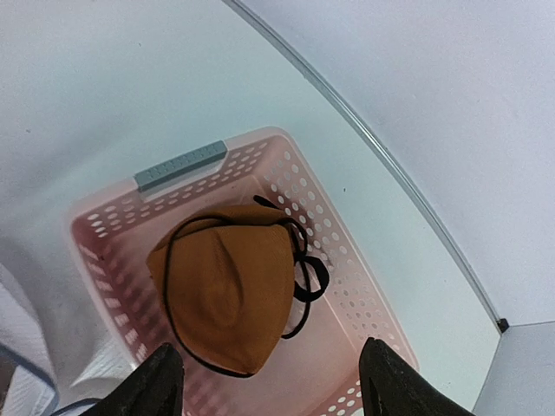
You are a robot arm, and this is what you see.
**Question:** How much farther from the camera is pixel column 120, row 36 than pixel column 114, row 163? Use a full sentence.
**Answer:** The depth of pixel column 120, row 36 minus the depth of pixel column 114, row 163 comes out to 0.048 m.

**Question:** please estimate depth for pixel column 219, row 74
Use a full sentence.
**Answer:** The depth of pixel column 219, row 74 is 0.368 m.

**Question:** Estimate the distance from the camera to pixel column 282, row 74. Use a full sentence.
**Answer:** Looking through the camera, pixel column 282, row 74 is about 0.414 m away.

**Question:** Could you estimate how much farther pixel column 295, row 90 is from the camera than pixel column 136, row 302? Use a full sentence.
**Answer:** The additional distance from the camera to pixel column 295, row 90, beyond pixel column 136, row 302, is 0.167 m.

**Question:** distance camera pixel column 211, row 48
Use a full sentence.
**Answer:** From where the picture was taken, pixel column 211, row 48 is about 0.377 m away.

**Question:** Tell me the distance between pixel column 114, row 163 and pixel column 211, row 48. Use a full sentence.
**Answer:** Measured in 3D, the distance from pixel column 114, row 163 to pixel column 211, row 48 is 0.220 m.

